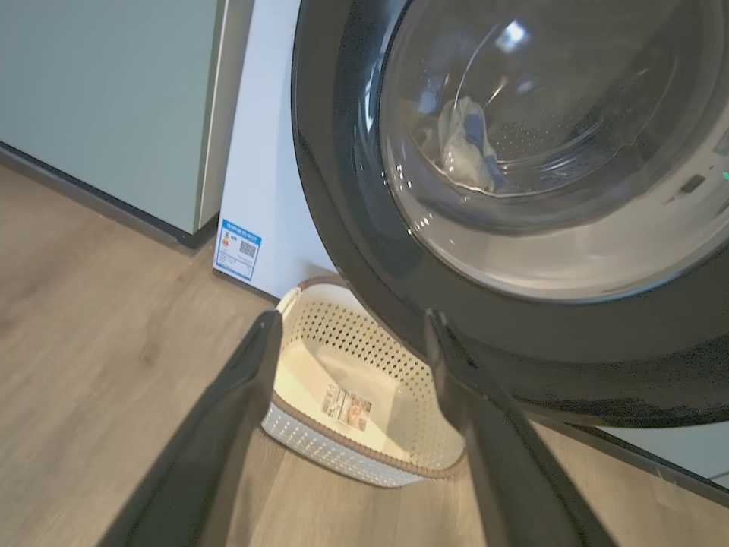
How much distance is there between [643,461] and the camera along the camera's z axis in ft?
2.48

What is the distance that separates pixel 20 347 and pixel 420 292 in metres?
0.55

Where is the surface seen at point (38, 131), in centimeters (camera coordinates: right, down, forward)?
(-50.1, -21.9, 53.5)

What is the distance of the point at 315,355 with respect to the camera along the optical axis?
0.63 meters

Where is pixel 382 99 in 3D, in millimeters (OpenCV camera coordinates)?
(18, -180, 381)

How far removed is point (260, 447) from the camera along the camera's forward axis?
513 millimetres

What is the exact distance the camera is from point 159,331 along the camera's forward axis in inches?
22.68

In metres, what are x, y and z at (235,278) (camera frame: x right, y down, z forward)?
(-0.241, 0.010, 0.691)

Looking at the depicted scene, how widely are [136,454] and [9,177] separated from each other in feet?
1.98

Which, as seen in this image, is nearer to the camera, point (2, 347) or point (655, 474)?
point (2, 347)

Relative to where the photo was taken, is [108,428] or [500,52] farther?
[108,428]

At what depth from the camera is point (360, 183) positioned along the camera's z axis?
42.4 centimetres

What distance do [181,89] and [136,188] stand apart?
0.21 meters

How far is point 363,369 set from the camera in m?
0.64

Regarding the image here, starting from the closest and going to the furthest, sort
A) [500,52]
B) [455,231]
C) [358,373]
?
[500,52], [455,231], [358,373]

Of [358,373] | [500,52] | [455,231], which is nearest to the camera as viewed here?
[500,52]

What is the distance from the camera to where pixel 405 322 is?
41.7 centimetres

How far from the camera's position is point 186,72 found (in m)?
0.42

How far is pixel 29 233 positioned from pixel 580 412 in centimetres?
83.4

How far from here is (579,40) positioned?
33.7cm

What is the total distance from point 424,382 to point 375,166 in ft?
1.23

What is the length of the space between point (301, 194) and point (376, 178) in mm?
118

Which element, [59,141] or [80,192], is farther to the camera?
[80,192]
